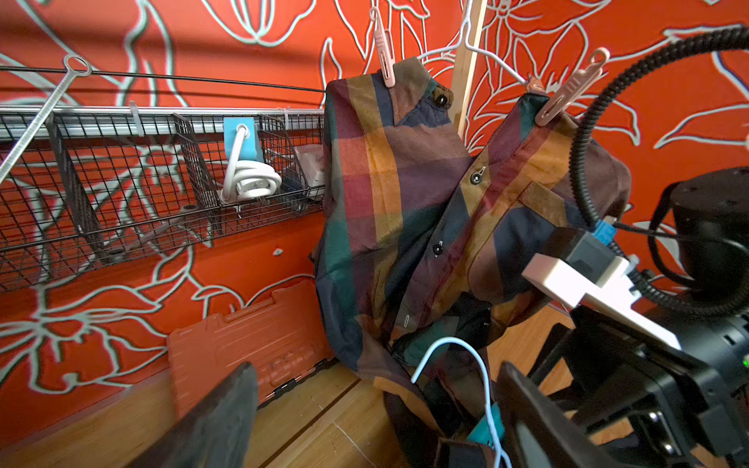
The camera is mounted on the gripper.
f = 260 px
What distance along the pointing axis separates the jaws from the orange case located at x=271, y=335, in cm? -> 27.3 cm
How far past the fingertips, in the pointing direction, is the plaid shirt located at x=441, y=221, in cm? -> 22.0 cm
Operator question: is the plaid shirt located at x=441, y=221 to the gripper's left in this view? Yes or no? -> no
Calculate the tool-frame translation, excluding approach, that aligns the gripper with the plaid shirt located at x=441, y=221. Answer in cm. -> 7.4 cm right; 4.9 cm down
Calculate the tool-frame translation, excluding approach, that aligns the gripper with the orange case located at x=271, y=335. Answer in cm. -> 19.1 cm left; 28.5 cm down
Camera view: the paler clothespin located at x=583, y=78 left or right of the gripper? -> right
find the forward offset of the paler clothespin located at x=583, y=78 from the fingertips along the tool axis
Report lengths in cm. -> 19.0 cm
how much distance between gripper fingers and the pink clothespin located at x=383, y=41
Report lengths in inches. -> 12.9 in
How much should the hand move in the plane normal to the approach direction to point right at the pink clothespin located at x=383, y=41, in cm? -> 0.5 cm right; 13.0 cm up
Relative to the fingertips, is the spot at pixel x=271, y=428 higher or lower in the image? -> lower
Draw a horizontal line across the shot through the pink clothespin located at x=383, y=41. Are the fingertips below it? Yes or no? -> yes
